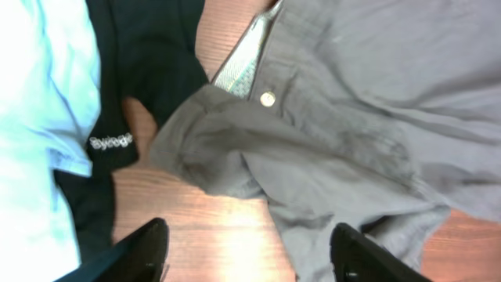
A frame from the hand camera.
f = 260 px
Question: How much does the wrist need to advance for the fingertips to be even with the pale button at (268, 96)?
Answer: 226 millimetres

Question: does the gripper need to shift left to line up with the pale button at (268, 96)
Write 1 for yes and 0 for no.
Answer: 0

